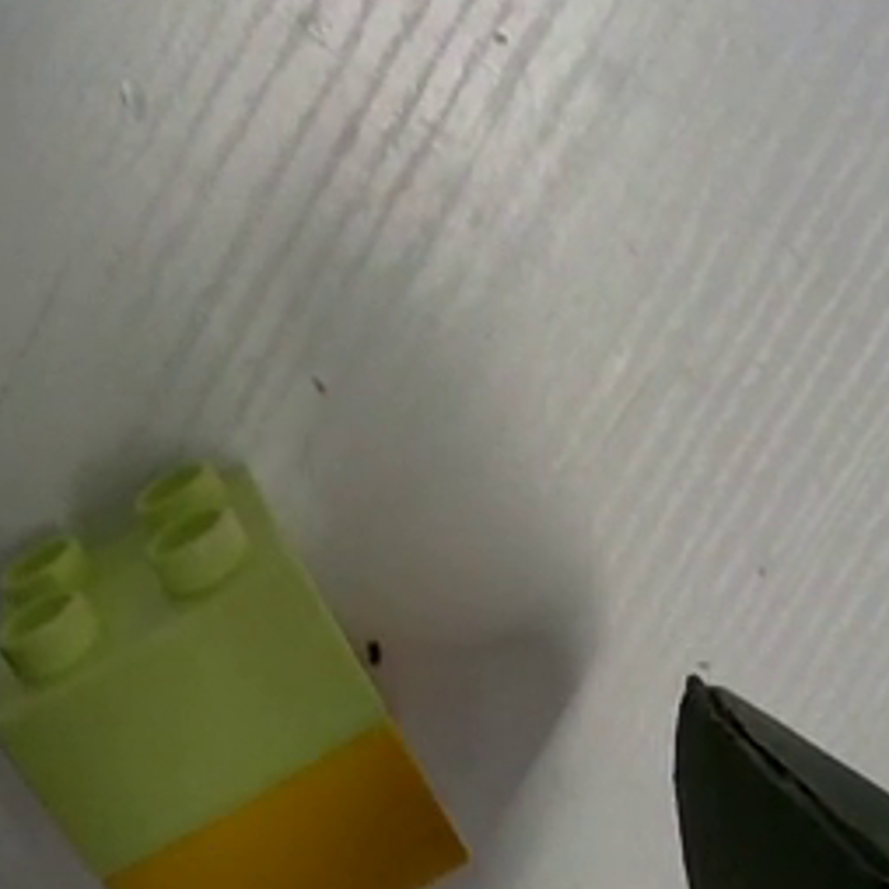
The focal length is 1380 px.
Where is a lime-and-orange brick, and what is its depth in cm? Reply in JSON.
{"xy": [190, 712], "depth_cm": 12.7}
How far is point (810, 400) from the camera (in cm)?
16.4
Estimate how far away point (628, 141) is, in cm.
14.9
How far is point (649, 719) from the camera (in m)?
0.175
